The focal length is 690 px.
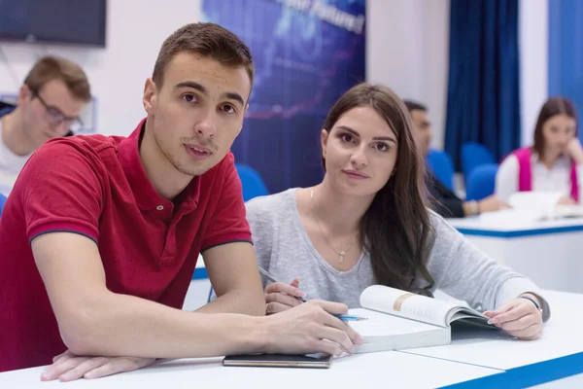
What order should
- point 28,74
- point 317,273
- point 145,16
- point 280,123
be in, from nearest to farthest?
point 317,273 < point 28,74 < point 145,16 < point 280,123

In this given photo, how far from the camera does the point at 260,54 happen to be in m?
5.04

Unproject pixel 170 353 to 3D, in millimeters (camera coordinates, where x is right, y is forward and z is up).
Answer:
(-199, 1136, -261)

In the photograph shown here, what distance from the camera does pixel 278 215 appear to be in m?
1.93

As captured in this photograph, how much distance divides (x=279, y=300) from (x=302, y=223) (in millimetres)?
383

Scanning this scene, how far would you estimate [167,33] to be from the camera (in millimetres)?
3789

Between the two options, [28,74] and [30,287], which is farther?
[28,74]

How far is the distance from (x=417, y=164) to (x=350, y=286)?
39 centimetres

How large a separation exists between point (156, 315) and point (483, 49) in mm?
6009

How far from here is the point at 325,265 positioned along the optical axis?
1870 mm

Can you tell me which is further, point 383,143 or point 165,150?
point 383,143

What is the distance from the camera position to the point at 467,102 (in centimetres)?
663

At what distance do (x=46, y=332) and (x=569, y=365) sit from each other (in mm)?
1021

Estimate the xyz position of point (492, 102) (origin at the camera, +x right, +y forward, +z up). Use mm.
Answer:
(1892, 6512, 866)

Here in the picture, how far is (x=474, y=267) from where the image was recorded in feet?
6.07

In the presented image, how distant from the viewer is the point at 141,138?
1489mm

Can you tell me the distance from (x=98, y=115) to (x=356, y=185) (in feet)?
7.05

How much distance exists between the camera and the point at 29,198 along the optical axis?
4.11ft

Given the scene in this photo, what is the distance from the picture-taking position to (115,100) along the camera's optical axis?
12.1 ft

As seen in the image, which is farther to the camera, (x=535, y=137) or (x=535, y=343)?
(x=535, y=137)

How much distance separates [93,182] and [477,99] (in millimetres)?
5754

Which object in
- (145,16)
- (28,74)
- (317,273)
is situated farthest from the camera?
(145,16)

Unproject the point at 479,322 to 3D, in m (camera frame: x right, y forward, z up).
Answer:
(0.39, 1.44, -0.27)
